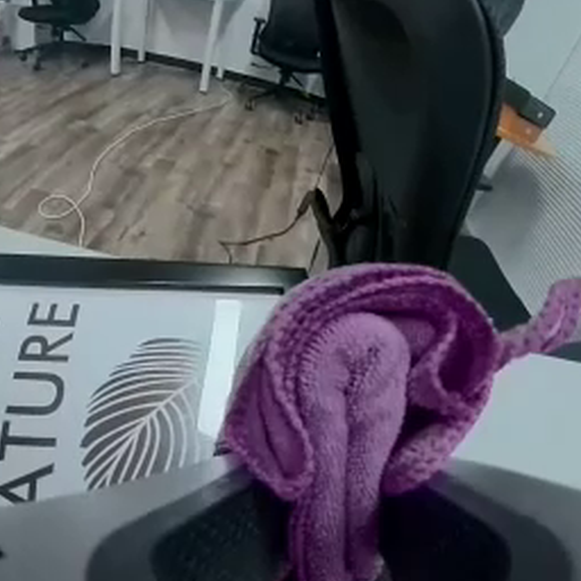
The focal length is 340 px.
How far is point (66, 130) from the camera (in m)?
1.47
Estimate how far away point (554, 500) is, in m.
0.06
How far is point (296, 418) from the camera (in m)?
0.08
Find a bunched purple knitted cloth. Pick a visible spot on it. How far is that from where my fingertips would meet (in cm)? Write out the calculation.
Where the fingertips would meet: at (312, 447), depth ~ 10.7 cm
Bunched purple knitted cloth: at (364, 398), depth ~ 8.0 cm
Ahead = object depth - fingertip depth = 8.0 - 10.7 = -2.7 cm
Right of the fingertips ~ 1.4 cm
Down from the fingertips ~ -2.6 cm
Distance = sqrt(ahead**2 + right**2 + down**2) = sqrt((-2.7)**2 + 1.4**2 + (-2.6)**2) = 4.0 cm
